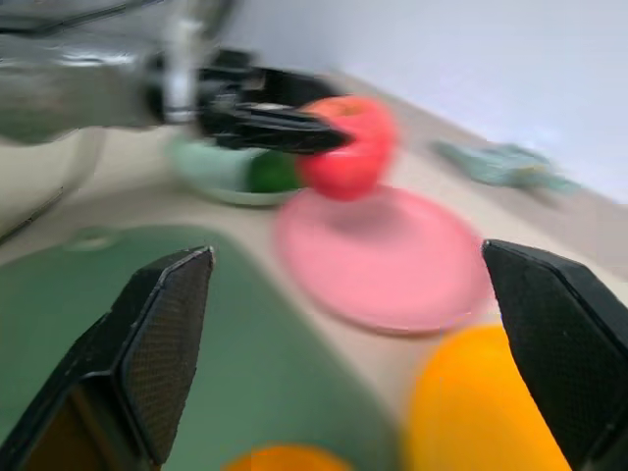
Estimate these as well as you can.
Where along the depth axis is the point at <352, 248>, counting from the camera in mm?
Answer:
about 360mm
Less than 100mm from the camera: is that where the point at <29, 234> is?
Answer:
no
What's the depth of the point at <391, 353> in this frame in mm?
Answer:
about 272mm
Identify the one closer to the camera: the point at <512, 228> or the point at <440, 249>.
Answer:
the point at <440, 249>
